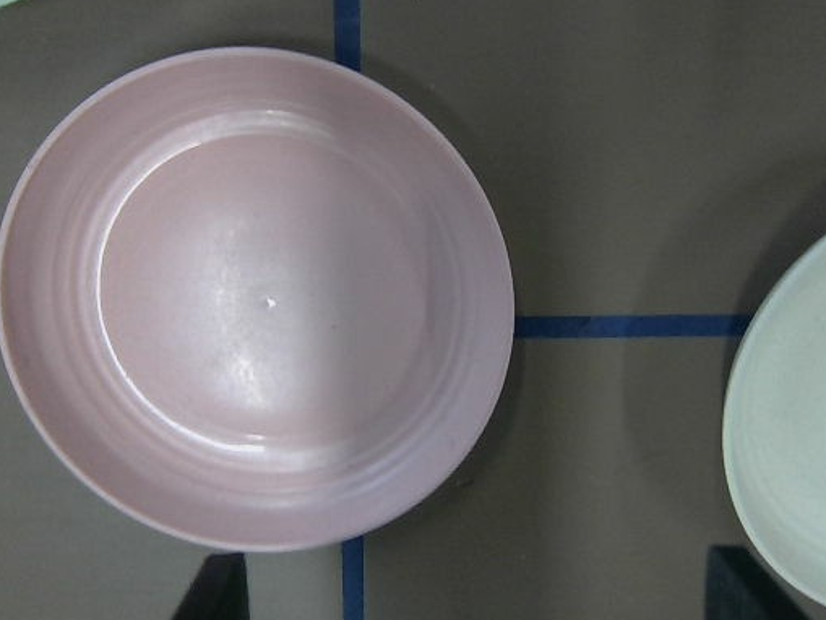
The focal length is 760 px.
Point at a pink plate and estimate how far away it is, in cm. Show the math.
Pixel: (255, 292)
Opposite edges: (253, 49), (253, 549)
Size in the image = 549 - 49 = 500 px
Real size ~ 21.0 cm
Distance = focal length * real size / size in the image = 760 * 21.0 / 500 = 31.9 cm
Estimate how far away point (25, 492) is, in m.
0.353
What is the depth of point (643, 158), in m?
0.310
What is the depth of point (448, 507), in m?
0.360
